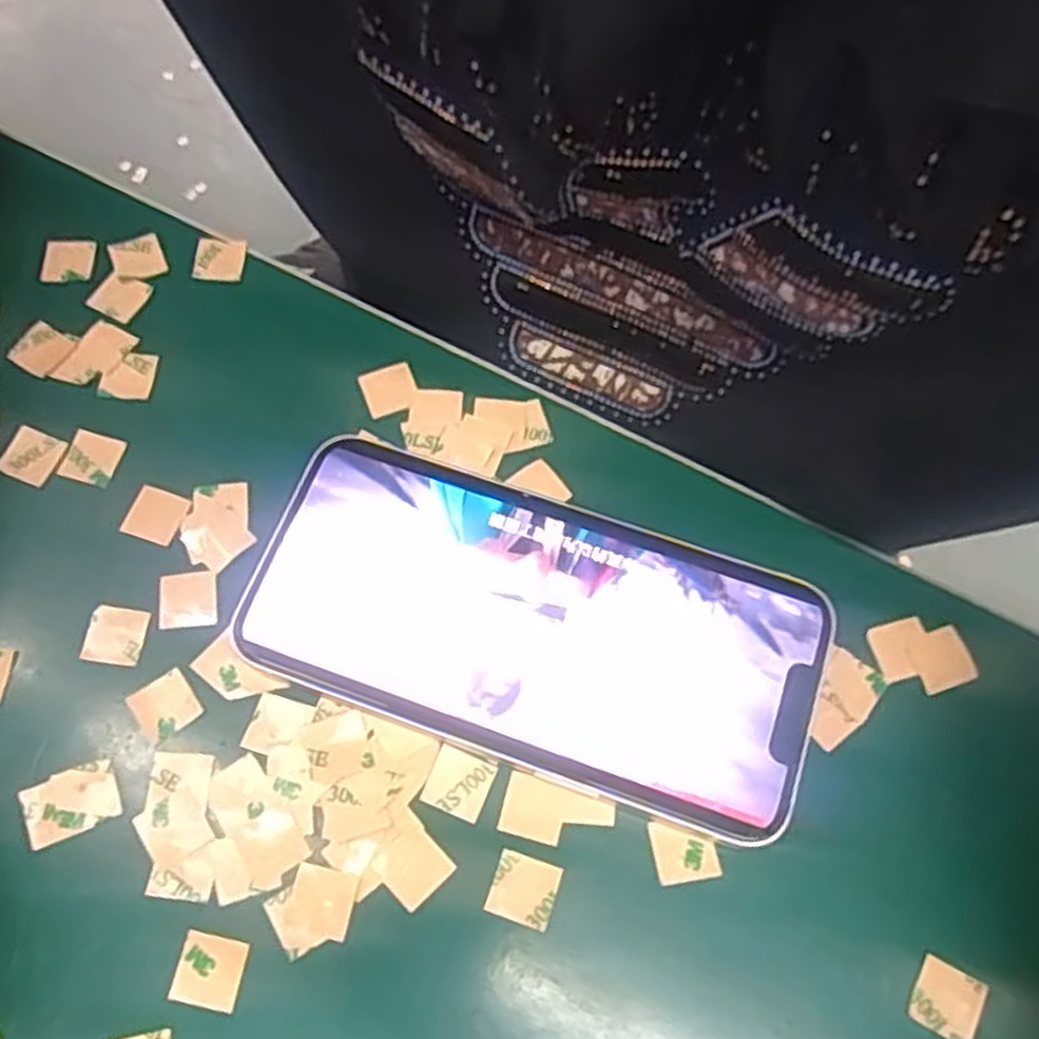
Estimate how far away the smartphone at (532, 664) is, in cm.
21.8
